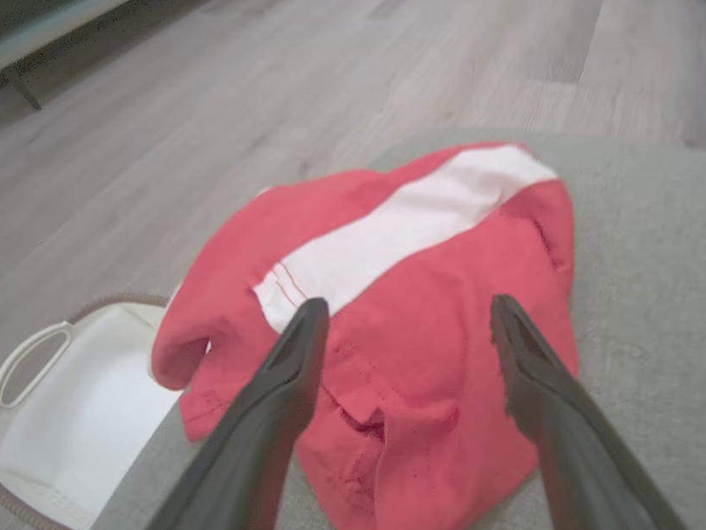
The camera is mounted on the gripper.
The spot at (264, 491) is at a depth of 7.0 centimetres.
Looking at the garment at (406, 357) and the wooden floor at (338, 57), what sits nearer the lens is the garment.
Comparing the spot at (377, 502) with the spot at (530, 10), the nearer to the camera is the spot at (377, 502).
The spot at (387, 336) sits 16.2 centimetres from the camera.
For the spot at (419, 9) versus the spot at (355, 437), the deeper object is the spot at (419, 9).
From the viewpoint of this photo, the spot at (523, 276) is 16.9 centimetres away.
